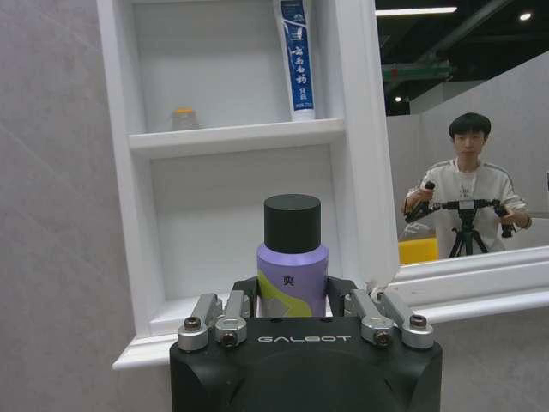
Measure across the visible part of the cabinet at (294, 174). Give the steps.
Real span: about 31.1 cm
Opposite edges: (118, 183), (390, 170)
Span in pixels = sqrt((390 - 118)^2 + (183 - 170)^2) = 272 px
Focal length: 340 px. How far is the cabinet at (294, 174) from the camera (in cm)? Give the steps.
Distance = focal length * real span / span in pixels = 340 * 31.1 / 272 = 38.9 cm
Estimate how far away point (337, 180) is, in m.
0.468
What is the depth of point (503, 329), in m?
0.525
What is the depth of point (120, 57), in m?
0.389
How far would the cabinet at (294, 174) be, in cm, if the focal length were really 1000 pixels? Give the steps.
Distance = focal length * real span / span in pixels = 1000 * 31.1 / 272 = 114.3 cm
